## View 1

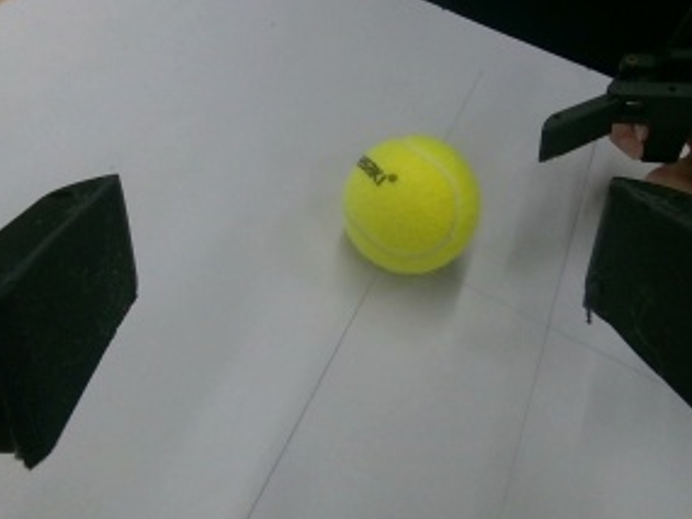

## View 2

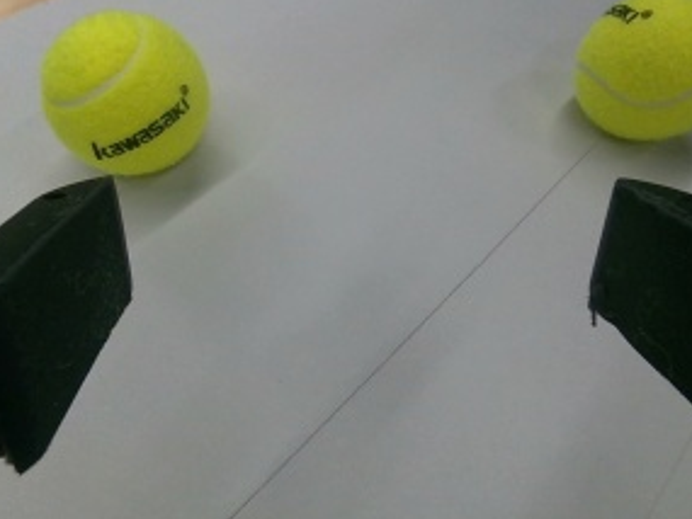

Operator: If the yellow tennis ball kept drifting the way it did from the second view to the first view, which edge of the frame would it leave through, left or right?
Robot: right
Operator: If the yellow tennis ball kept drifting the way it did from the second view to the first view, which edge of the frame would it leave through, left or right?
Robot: right
